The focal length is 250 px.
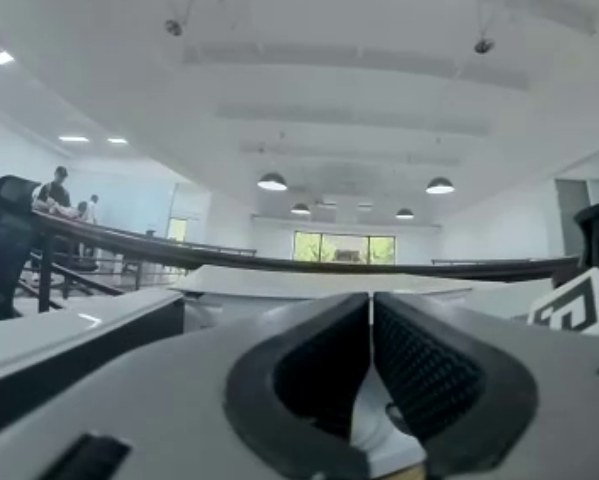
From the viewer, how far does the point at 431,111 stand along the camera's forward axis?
3781 millimetres

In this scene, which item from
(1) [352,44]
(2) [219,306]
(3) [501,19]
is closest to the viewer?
(2) [219,306]

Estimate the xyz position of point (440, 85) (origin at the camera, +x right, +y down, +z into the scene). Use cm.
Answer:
(213.5, -234.1, 303.9)

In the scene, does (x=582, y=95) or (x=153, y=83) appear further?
(x=153, y=83)

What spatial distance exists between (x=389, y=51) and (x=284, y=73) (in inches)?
69.16

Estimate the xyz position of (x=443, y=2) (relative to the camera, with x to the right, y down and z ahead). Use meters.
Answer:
(1.483, -2.564, 1.688)

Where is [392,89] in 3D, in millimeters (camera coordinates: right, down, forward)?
(1439, -2401, 3410)

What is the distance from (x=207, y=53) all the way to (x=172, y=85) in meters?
0.872

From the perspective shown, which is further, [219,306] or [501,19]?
[501,19]

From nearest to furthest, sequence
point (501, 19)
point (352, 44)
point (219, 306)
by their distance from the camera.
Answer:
point (219, 306) < point (501, 19) < point (352, 44)

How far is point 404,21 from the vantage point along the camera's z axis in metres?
2.141

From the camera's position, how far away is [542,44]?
1663 mm

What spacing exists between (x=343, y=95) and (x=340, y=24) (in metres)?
1.495

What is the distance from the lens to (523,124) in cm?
328.2

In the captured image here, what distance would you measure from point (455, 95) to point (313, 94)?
2529 mm

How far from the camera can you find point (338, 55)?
10.093 feet

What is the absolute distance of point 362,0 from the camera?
2.005 meters

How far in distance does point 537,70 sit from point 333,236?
614.3cm

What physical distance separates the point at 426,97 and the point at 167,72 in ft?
14.600

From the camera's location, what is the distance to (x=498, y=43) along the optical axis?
6.420ft

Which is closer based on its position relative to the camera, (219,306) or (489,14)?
(219,306)

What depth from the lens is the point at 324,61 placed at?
3.297 meters

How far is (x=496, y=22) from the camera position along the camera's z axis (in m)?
1.671
